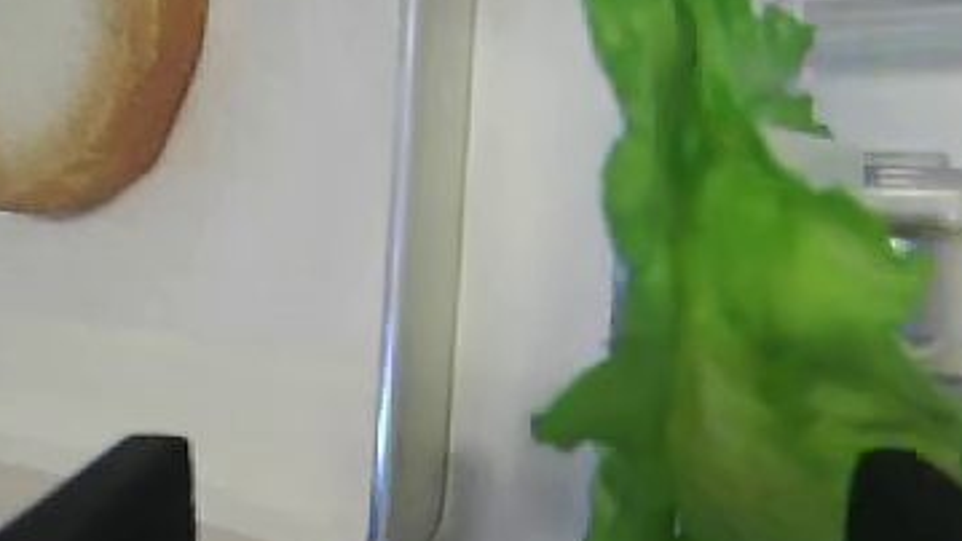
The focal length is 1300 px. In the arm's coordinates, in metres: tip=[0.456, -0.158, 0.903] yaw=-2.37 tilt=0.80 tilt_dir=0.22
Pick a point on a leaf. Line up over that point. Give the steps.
Leaf: pixel (746, 285)
Going straight down, the gripper lands at: (684, 475)
Gap right in the image ≈ 0.018 m
Gap up in the image ≈ 0.021 m
Image right, in the arm's axes = (cos(yaw), sin(yaw)) = (cos(-2.37), sin(-2.37)) = (-0.717, -0.697)
Image up, in the arm's axes = (-sin(yaw), cos(yaw)) = (0.697, -0.717)
Move = gap right * image right + gap up * image up = 0.018 * (-0.717, -0.697) + 0.021 * (0.697, -0.717) = (0.002, -0.028) m
Target = tip + move = (0.456, -0.158) + (0.002, -0.028) = (0.458, -0.186) m
Distance to move = sqrt(0.002^2 + (-0.028)^2) = 0.028 m
Lined up before the move (within 0.02 m)? 0.028 >= 0.02, so no
